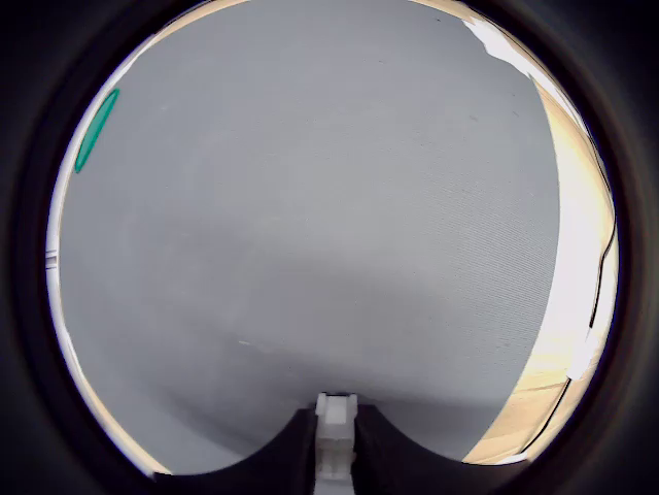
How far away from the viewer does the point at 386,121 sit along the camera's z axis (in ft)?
0.256

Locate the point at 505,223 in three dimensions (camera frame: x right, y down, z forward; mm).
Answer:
(54, -10, 75)

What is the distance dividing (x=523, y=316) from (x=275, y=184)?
0.093 meters

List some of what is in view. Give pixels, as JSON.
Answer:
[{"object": "white terminal", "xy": [337, 433]}]

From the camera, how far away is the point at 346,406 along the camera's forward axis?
7.4 centimetres

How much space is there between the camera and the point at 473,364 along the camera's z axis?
77mm

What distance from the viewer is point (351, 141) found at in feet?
0.261

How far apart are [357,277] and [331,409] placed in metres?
0.039

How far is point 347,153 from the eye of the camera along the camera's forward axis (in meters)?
0.080

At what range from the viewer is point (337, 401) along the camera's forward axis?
0.079m

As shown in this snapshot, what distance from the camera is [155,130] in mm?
89

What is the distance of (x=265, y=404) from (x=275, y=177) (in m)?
0.075

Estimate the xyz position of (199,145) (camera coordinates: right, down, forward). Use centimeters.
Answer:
(-4.7, -3.9, 8.5)

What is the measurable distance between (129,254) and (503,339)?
0.485 feet

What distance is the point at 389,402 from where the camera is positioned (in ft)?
0.264
